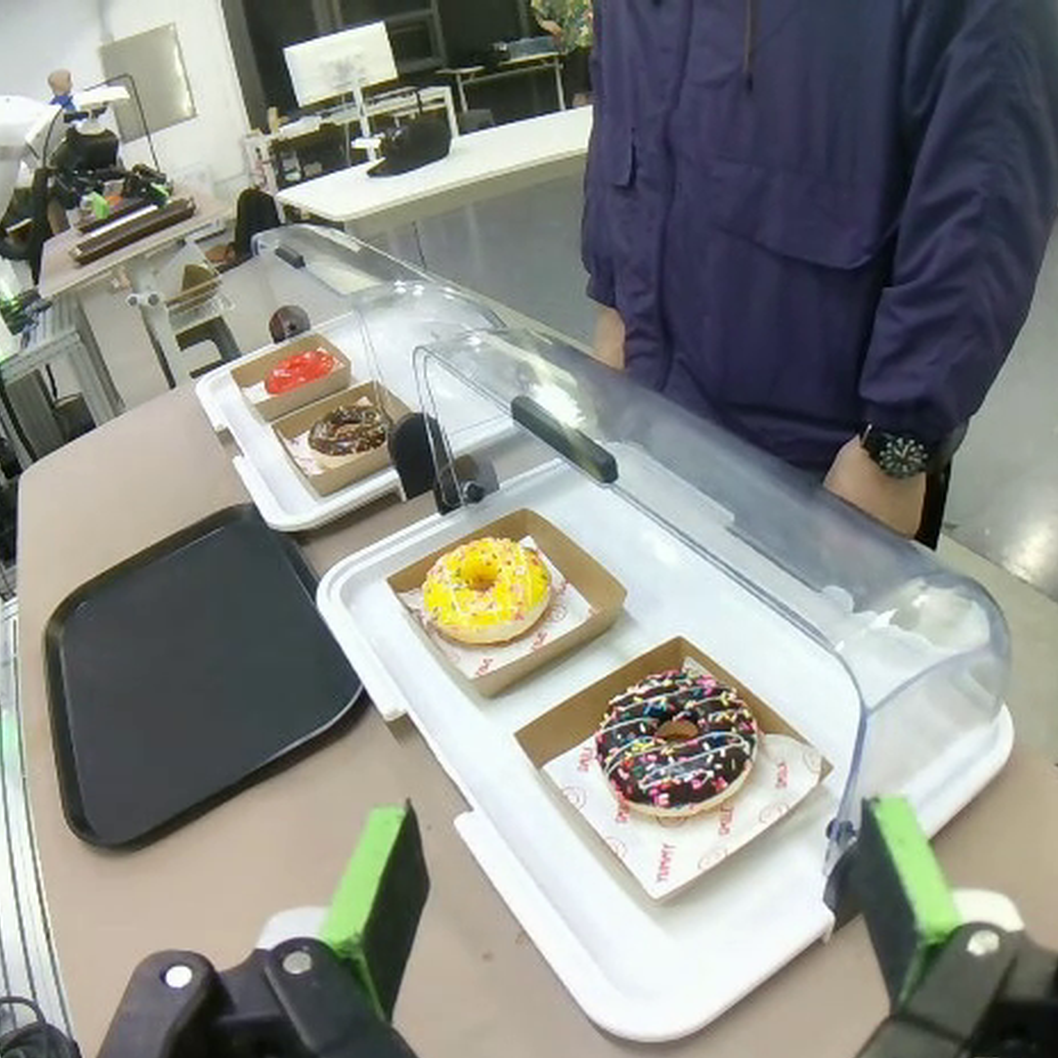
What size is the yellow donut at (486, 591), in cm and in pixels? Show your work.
Real size ≈ 9.2 cm
Opposite edges: (422, 591), (548, 591)
Apparent size = 548 - 422 = 126 px
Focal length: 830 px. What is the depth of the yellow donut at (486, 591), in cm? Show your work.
Distance from the camera = focal length · real size / apparent size = 830 · 9.2 / 126 = 60.6 cm
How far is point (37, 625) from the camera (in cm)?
69.9
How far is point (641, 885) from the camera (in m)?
0.404
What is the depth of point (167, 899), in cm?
45.8
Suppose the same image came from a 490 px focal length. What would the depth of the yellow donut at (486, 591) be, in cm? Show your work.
Distance from the camera = focal length · real size / apparent size = 490 · 9.2 / 126 = 35.8 cm
